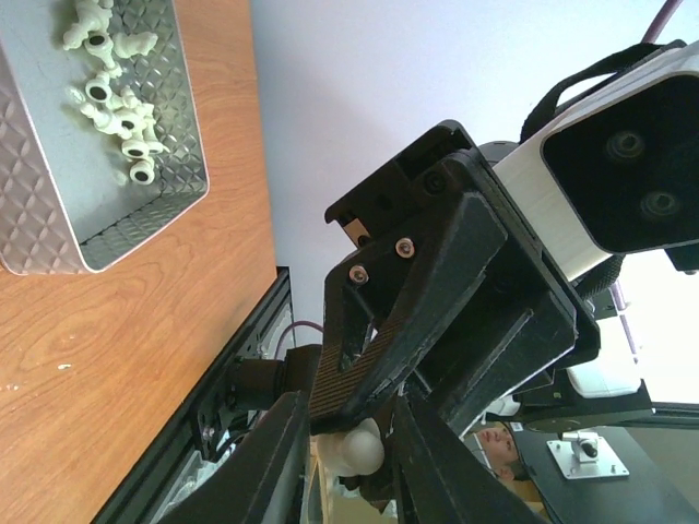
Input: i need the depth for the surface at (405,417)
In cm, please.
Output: 8.1
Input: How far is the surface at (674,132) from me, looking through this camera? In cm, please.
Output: 9.9
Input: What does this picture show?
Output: A black robotic gripper holds a small white object beside a wooden table with a metal container of small white pieces, while another robot arm with a camera is close by.
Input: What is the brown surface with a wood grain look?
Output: It is a tabletop.
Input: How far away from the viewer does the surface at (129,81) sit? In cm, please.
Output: 34.0
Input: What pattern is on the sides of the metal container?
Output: A raised diamond pattern
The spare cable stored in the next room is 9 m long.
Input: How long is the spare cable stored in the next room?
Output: The spare cable is 9 m long.
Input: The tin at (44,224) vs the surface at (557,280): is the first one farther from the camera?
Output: yep
